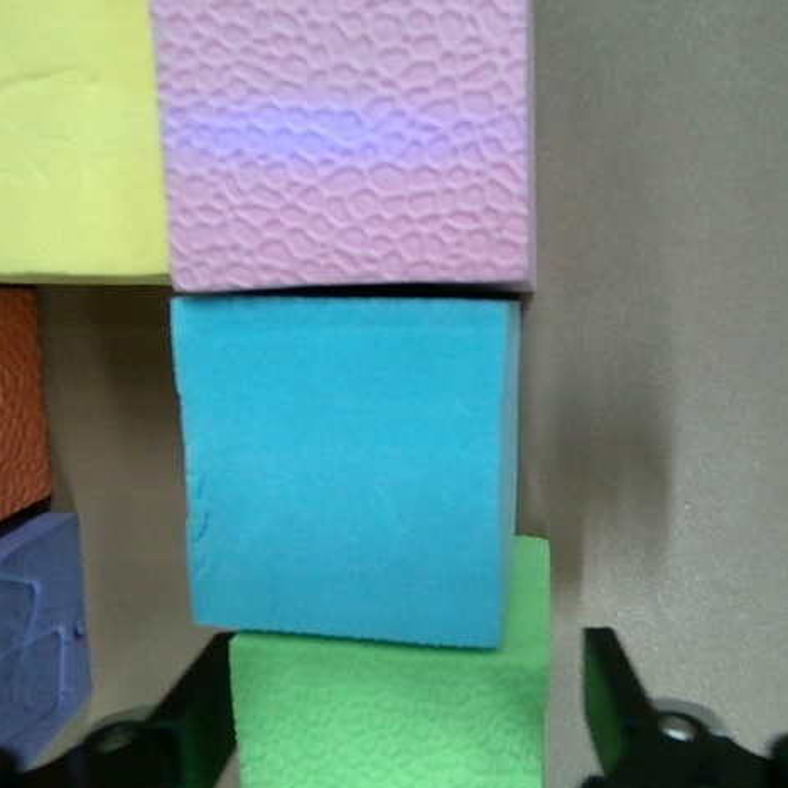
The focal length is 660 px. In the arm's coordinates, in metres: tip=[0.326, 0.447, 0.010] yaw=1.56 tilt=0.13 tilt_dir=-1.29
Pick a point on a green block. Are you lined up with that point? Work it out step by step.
Green block: at (348, 724)
Spot straight below the gripper: (416, 645)
Error right in the image ≈ -0.005 m
Error up in the image ≈ 0.006 m (measured parallel to the ground, though from here the point appears below the landing spot)
Image right, in the arm's axes = (cos(yaw), sin(yaw)) = (cos(1.56), sin(1.56)) = (0.011, 1.000)
Image up, in the arm's axes = (-sin(yaw), cos(yaw)) = (-1.000, 0.011)
Move = error right × image right + error up × image up = -0.005 × (0.011, 1.000) + 0.006 × (-1.000, 0.011) = (-0.006, -0.005) m
Goal = tip + move = (0.326, 0.447) + (-0.006, -0.005) = (0.320, 0.442) m
Length of the move = √((-0.006)² + (-0.005)²) = 0.008 m
Lined up (within 0.02 m)? 0.008 < 0.02, so yes
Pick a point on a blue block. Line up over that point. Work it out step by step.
Blue block: at (348, 422)
Spot straight below the gripper: (416, 645)
Error right in the image ≈ -0.002 m
Error up in the image ≈ 0.064 m
Image right, in the arm's axes = (cos(yaw), sin(yaw)) = (cos(1.56), sin(1.56)) = (0.011, 1.000)
Image up, in the arm's axes = (-sin(yaw), cos(yaw)) = (-1.000, 0.011)
Move = error right × image right + error up × image up = -0.002 × (0.011, 1.000) + 0.064 × (-1.000, 0.011) = (-0.064, -0.001) m
Goal = tip + move = (0.326, 0.447) + (-0.064, -0.001) = (0.262, 0.446) m
Length of the move = √((-0.064)² + (-0.001)²) = 0.064 m
Already lined up (within 0.02 m)? 0.064 ≥ 0.02, so no
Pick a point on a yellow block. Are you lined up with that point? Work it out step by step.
Yellow block: at (37, 108)
Spot straight below the gripper: (416, 645)
Error right in the image ≈ -0.052 m
Error up in the image ≈ 0.116 m
Image right, in the arm's axes = (cos(yaw), sin(yaw)) = (cos(1.56), sin(1.56)) = (0.011, 1.000)
Image up, in the arm's axes = (-sin(yaw), cos(yaw)) = (-1.000, 0.011)
Move = error right × image right + error up × image up = -0.052 × (0.011, 1.000) + 0.116 × (-1.000, 0.011) = (-0.117, -0.051) m
Goal = tip + move = (0.326, 0.447) + (-0.117, -0.051) = (0.209, 0.396) m
Length of the move = √((-0.117)² + (-0.051)²) = 0.128 m
Lined up (within 0.02 m)? 0.128 ≥ 0.02, so no
